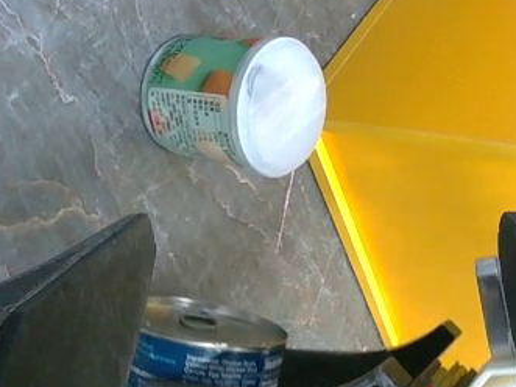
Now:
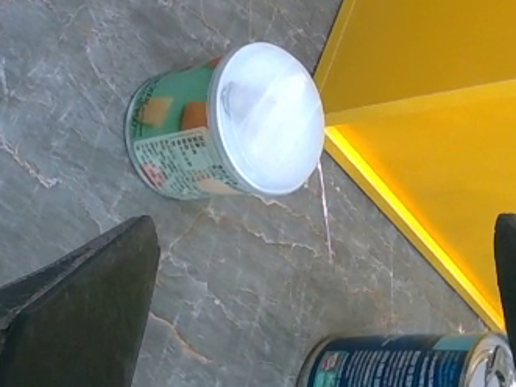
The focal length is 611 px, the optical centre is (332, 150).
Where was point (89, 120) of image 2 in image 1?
[117, 55]
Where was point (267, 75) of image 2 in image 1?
[291, 69]
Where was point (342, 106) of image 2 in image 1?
[335, 116]
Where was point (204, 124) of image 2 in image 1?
[226, 93]
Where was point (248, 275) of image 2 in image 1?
[204, 239]
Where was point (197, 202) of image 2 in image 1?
[184, 159]
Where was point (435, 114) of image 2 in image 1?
[414, 150]
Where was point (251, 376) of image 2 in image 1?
hidden
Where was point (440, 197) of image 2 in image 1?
[389, 225]
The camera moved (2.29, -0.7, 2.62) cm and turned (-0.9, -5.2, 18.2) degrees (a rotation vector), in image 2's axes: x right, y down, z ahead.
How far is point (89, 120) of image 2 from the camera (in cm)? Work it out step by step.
Same point in image 1: (117, 55)
Lens distortion: small
Without the rotation = (117, 55) rotated by (0.9, 5.2, -18.2) degrees = (157, 110)
Shift in x = 157 - 89 = 68 px
Pixels from centre = 157 - 332 = -175 px
Depth = (focal length * move right - pixels from centre * move ahead) / shift = (611 * 2.29 - (-175) * 2.62) / 68 = (1399.19 - (-458.5)) / 68 = 1857.69 / 68 = 27.3 cm
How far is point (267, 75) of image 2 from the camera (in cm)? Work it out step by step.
Same point in image 1: (291, 69)
Lens distortion: small
Without the rotation = (291, 69) rotated by (0.9, 5.2, -18.2) degrees = (321, 68)
Shift in x = 321 - 267 = 54 px
Pixels from centre = 321 - 332 = -11 px
Depth = (focal length * move right - pixels from centre * move ahead) / shift = (611 * 2.29 - (-11) * 2.62) / 54 = (1399.19 - (-28.82)) / 54 = 1428.01 / 54 = 26.4 cm
